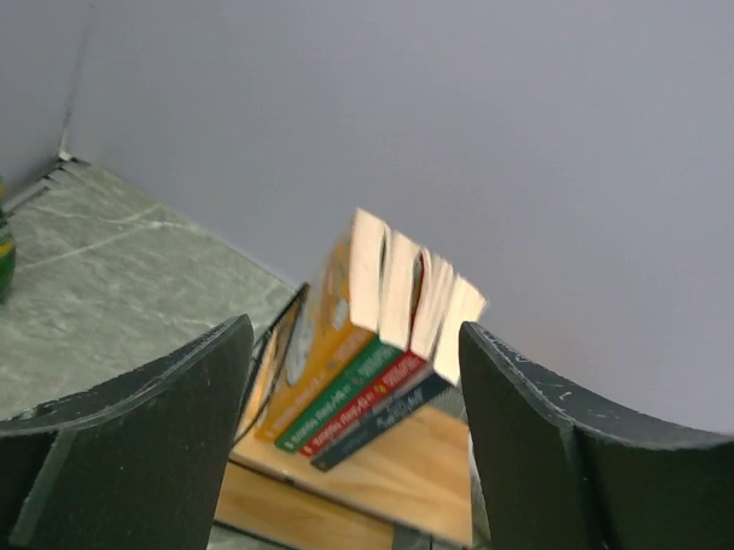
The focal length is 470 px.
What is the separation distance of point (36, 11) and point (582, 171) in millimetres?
651

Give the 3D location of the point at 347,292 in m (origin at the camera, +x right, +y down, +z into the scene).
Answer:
(-0.014, 0.013, 0.344)

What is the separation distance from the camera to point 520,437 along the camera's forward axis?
0.090 metres

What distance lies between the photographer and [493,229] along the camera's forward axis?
683mm

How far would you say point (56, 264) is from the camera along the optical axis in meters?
0.609

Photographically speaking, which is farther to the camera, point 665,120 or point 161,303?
point 161,303

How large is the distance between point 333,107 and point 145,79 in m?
0.260

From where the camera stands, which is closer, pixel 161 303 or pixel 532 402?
pixel 532 402

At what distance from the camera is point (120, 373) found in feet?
1.884

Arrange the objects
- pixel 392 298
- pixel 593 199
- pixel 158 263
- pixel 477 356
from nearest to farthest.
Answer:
1. pixel 477 356
2. pixel 392 298
3. pixel 593 199
4. pixel 158 263

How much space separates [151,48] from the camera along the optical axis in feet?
1.980

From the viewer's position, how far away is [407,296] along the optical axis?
373 millimetres

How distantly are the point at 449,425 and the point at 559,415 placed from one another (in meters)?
0.551

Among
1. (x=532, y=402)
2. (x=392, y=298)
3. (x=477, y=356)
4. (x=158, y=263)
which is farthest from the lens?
(x=158, y=263)

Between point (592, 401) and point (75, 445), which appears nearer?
point (75, 445)

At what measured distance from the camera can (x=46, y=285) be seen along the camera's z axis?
0.588 meters

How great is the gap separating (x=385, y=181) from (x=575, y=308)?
14.32 inches

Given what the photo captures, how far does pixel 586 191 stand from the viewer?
2.008ft

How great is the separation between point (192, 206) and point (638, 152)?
0.645 m

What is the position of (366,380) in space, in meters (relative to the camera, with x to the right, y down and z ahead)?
(0.000, 0.081, 0.362)

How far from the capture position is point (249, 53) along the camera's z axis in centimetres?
58.5

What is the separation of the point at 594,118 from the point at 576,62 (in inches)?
2.81

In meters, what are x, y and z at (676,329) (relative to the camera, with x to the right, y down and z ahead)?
(0.483, 0.086, 0.725)
